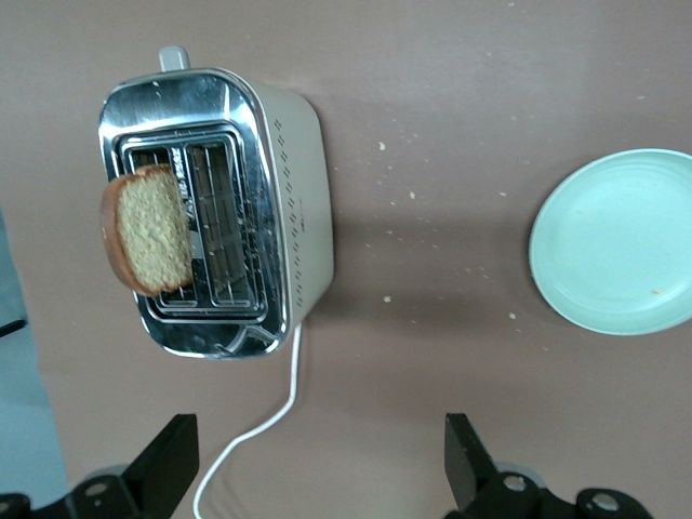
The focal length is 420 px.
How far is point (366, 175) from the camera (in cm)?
48.9
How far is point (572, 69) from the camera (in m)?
0.418
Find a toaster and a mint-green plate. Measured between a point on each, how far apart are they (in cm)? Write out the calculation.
Toaster: at (239, 140), depth ≈ 32.3 cm
Mint-green plate: at (611, 237), depth ≈ 44.8 cm
Offset across the image ≈ 37.3 cm
Depth offset = 44.8 - 32.3 = 12.5 cm
Straight-line distance = sqrt(offset across the image^2 + depth offset^2) = sqrt(37.3^2 + 12.5^2) = 39.3 cm
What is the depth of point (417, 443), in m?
0.576
